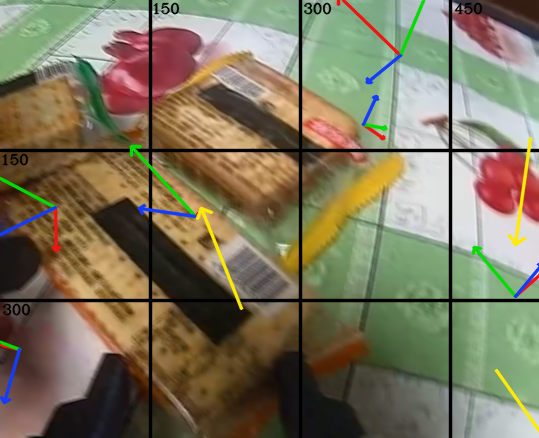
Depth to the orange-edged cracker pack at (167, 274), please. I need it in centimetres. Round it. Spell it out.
thirteen centimetres
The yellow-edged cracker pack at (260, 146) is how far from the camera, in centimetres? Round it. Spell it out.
seventeen centimetres
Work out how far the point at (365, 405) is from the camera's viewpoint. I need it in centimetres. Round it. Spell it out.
thirteen centimetres
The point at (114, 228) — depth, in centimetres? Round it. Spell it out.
thirteen centimetres
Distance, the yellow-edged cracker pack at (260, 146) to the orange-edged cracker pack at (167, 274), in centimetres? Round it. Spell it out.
seven centimetres
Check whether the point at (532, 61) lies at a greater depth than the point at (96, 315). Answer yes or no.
yes
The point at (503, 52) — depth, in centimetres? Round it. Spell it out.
thirty-one centimetres
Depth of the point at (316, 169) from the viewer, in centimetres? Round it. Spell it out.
sixteen centimetres
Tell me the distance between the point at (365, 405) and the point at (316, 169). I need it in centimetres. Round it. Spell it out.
nine centimetres
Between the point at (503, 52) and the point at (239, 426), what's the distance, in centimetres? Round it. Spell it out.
thirty-four centimetres
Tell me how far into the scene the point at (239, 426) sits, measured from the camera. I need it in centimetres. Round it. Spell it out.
eleven centimetres
